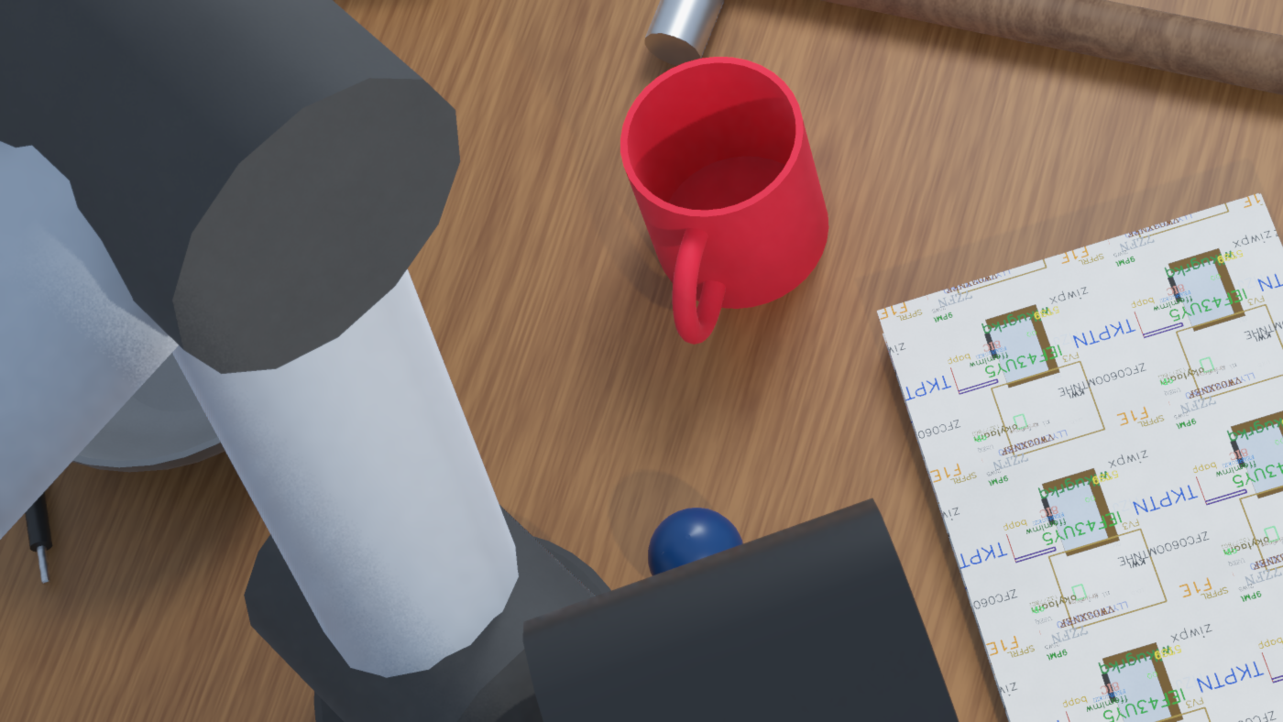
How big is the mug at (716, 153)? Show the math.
Real span ≈ 10.9 cm
Edge pixels: (687, 63), (765, 302)
Apparent span = √((765 − 687)² + (302 − 63)²) = 251 px
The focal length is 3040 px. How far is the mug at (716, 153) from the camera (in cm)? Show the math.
Distance = focal length × real span / apparent span = 3040 × 10.9 / 251 = 132.0 cm
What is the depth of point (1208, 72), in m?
1.305
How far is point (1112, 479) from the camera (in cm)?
122.0
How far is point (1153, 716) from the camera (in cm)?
117.3
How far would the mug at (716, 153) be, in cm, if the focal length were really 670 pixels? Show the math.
Distance = focal length × real span / apparent span = 670 × 10.9 / 251 = 29.1 cm
